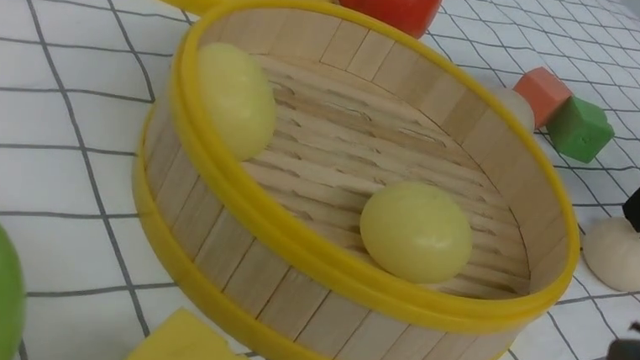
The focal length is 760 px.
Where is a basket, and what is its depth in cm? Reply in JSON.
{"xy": [388, 119], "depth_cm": 45.3}
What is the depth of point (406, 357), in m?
0.319
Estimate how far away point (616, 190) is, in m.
0.605
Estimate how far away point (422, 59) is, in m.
0.456
